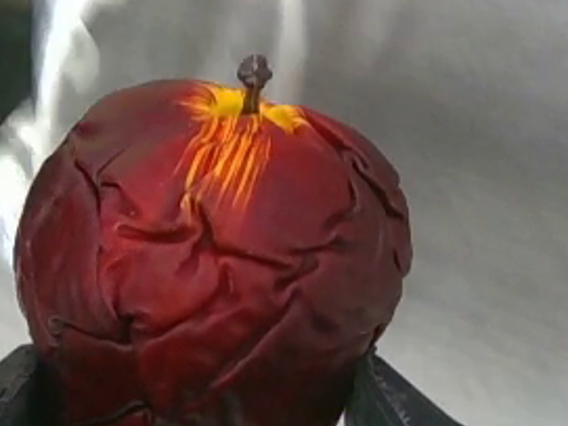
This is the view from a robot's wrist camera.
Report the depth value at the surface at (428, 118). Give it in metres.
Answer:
That's 0.174 metres.
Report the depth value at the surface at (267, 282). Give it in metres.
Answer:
That's 0.111 metres.
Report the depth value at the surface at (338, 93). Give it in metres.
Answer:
That's 0.182 metres.
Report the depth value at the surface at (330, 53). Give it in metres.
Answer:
That's 0.181 metres.
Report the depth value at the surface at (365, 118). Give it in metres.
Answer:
That's 0.181 metres.
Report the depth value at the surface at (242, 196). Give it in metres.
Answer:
That's 0.112 metres.
